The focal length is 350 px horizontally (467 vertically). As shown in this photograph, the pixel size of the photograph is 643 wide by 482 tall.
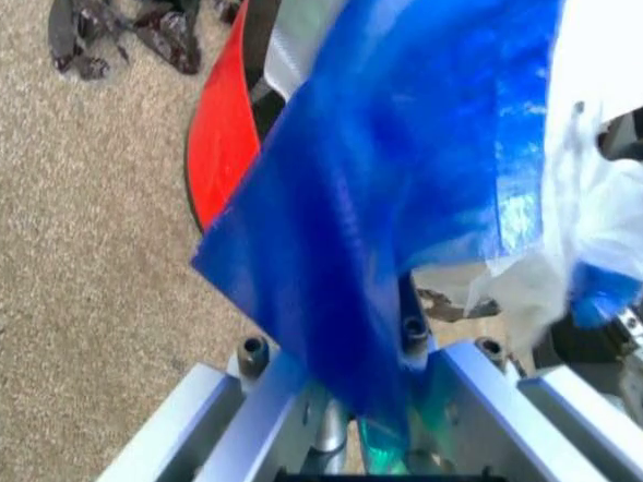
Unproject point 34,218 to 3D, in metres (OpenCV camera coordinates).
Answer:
(-0.218, -0.013, 0.263)

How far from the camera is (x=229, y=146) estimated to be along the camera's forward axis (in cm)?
24.5

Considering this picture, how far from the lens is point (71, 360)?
26.3 centimetres

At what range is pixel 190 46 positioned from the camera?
1.163 feet

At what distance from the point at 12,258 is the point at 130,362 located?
0.329 ft

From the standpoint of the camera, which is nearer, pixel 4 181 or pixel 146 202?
pixel 4 181

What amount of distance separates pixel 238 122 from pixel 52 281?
0.17 metres

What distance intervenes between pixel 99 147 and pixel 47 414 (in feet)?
0.53

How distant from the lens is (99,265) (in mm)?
284

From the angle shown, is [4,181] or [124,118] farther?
[124,118]

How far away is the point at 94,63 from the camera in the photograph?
0.30 metres

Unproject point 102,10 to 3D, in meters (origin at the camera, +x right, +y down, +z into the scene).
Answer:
(-0.195, -0.154, 0.311)

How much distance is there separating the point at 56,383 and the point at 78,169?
4.97 inches

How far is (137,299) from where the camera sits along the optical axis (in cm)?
29.7

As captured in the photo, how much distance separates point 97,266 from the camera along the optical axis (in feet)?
0.93

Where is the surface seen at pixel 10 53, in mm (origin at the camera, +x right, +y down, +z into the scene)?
(-243, -110, 271)

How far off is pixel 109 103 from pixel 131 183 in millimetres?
57

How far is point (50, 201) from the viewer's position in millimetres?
272

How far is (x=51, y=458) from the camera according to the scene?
0.810ft

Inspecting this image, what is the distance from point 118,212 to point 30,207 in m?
0.06
